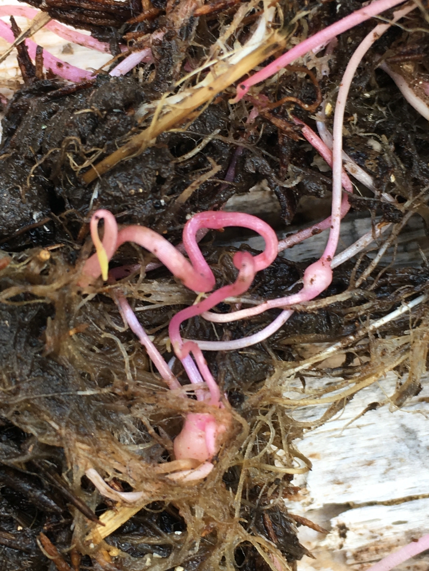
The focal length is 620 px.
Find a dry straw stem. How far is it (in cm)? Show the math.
Location: (188, 104)
Edges: (83, 180), (282, 37)
Size in the image = sqrt((282 - 83)^2 + (180 - 37)^2) = 245 px
Actual size ≈ 5.0 cm
Distance = focal length * actual size / size in the image = 620 * 5.0 / 245 = 12.7 cm
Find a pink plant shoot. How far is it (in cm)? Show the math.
Location: (198, 280)
Edges: (186, 223), (205, 468)
Size in the image = sqrt((205 - 186)^2 + (468 - 223)^2) = 246 px
Actual size ≈ 5.2 cm
Distance = focal length * actual size / size in the image = 620 * 5.2 / 246 = 13.1 cm
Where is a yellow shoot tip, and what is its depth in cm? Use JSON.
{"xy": [101, 256], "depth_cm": 12.2}
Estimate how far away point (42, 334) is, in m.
0.139
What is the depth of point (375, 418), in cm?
17.4
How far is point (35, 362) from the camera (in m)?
0.136
